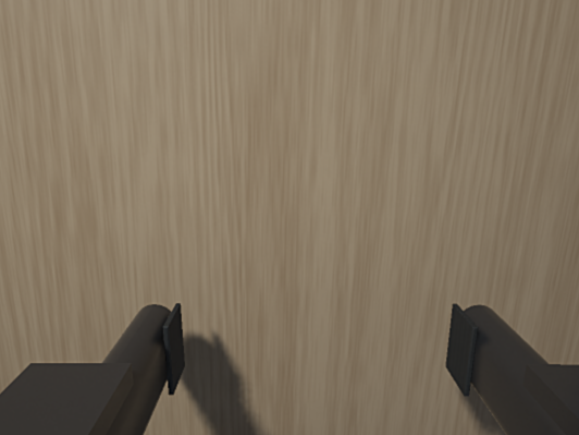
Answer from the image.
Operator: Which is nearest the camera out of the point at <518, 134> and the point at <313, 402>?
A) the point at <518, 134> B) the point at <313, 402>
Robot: A)
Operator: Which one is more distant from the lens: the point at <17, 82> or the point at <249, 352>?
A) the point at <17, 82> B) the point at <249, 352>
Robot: B)
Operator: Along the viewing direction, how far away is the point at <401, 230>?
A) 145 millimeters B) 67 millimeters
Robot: A)
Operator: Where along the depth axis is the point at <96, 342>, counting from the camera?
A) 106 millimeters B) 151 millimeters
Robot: B)
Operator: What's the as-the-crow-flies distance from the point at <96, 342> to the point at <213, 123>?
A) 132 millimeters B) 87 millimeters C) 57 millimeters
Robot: B)
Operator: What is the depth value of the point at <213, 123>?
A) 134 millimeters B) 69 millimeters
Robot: A)
